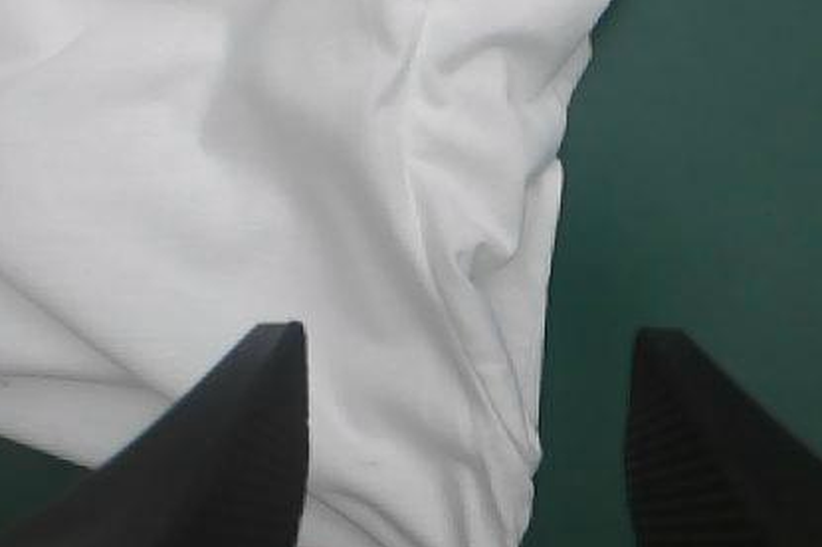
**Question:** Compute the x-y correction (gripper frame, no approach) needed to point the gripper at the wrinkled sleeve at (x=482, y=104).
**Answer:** 0.2 inches to the right, 1.0 inches down

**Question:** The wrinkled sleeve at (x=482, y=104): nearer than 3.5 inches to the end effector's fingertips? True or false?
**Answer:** false

